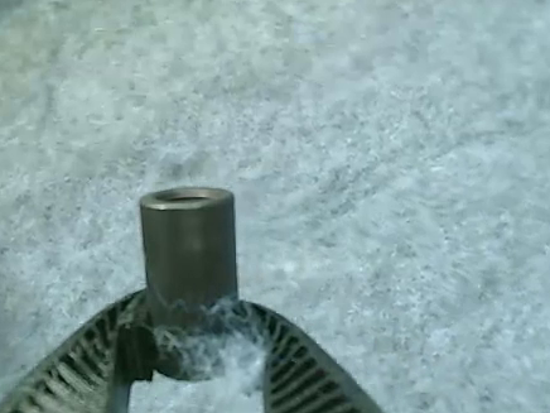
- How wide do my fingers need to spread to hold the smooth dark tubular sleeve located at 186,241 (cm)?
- approx. 1.7 cm
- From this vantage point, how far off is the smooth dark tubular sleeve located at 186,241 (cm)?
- approx. 10.1 cm
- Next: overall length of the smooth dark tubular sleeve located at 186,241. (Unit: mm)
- approx. 27 mm
